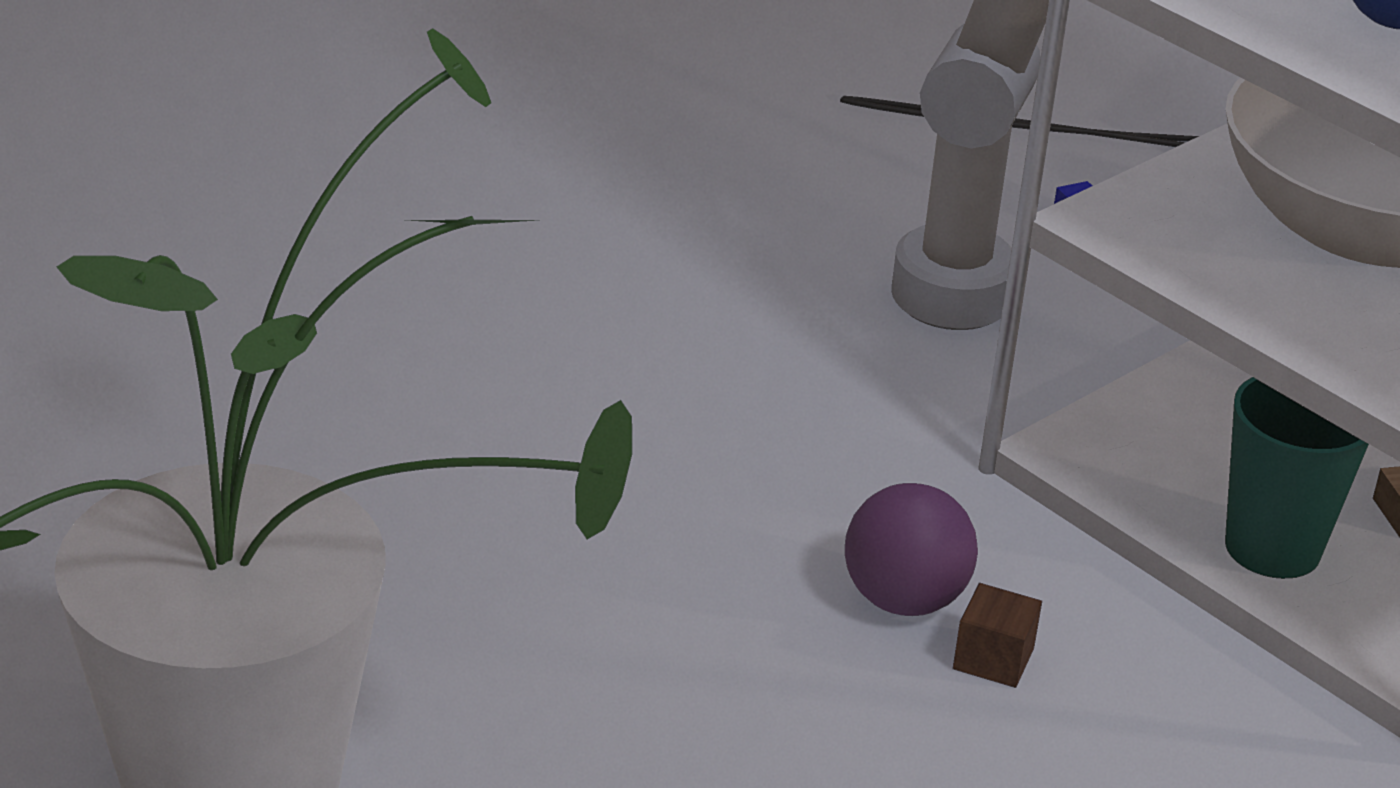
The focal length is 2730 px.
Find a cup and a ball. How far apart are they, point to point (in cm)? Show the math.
Cup: pixel (1285, 482), depth ~ 135.4 cm
Ball: pixel (911, 549), depth ~ 133.5 cm
Difference across the image ~ 19.0 cm
Depth difference = 135.4 - 133.5 = 1.9 cm
Total distance = sqrt(difference across the image**2 + depth difference**2) = sqrt(19.0**2 + 1.9**2) = 19.1 cm
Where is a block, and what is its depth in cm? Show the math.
Location: (997, 635)
Edges: (984, 678), (1009, 591)
Size in pixels = sqrt((1009 - 984)**2 + (678 - 591)**2) = 91 px
Real size ~ 4.5 cm
Distance = focal length * real size / size in pixels = 2730 * 4.5 / 91 = 135.0 cm
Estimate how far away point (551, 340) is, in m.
1.559
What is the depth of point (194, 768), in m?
1.171
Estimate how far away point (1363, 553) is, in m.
1.419
